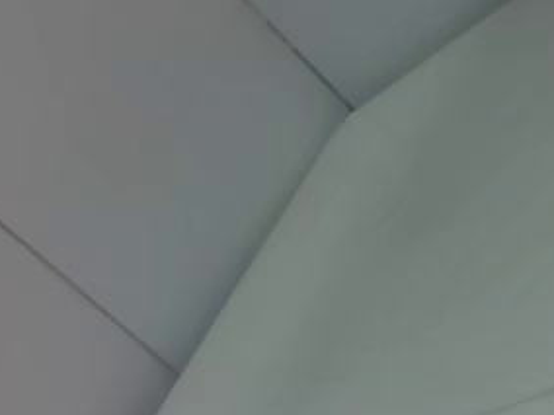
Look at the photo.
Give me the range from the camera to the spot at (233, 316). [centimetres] 107.5 cm
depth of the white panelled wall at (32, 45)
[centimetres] 110.1 cm
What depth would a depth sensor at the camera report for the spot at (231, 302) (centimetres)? 111.7 cm
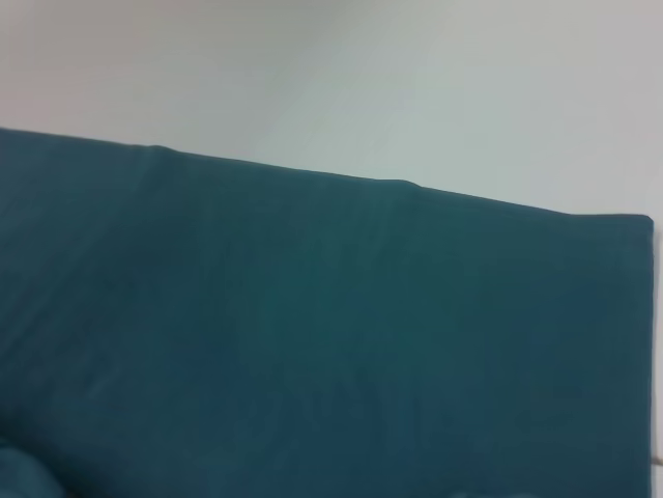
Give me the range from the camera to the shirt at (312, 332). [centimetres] 35.9 cm
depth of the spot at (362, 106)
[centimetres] 52.5 cm
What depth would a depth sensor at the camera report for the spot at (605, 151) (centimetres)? 46.8 cm
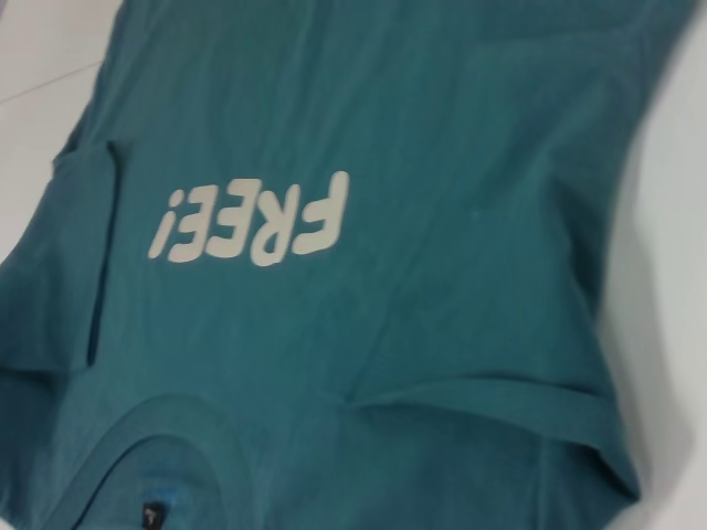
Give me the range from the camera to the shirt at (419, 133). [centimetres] 34.7 cm
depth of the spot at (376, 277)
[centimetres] 33.3 cm
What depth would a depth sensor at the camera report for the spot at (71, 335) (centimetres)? 49.1 cm
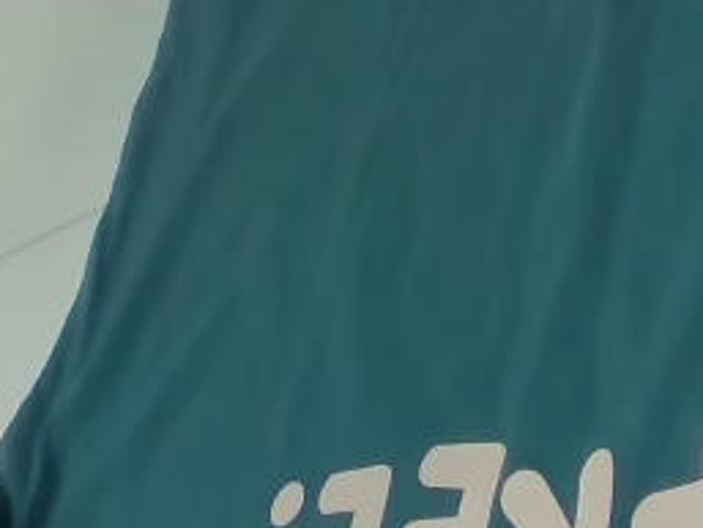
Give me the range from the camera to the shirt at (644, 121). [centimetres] 41.1 cm
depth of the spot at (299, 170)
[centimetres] 53.9 cm
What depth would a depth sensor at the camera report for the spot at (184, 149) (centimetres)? 61.0 cm
